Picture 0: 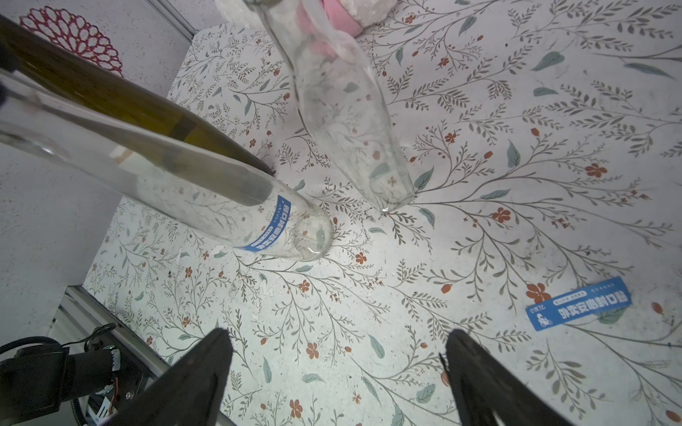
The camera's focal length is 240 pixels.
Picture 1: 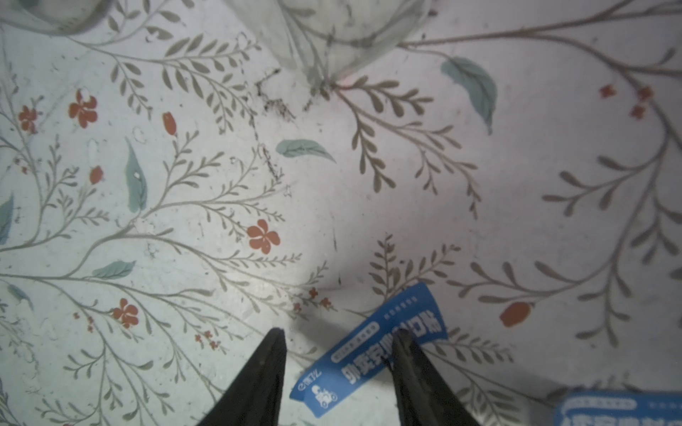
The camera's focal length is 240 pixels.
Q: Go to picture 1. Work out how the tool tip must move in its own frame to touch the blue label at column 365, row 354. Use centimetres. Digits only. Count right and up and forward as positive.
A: [+1.1, -0.9, +0.3]
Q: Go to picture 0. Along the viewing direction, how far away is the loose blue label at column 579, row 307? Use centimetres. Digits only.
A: 21.5
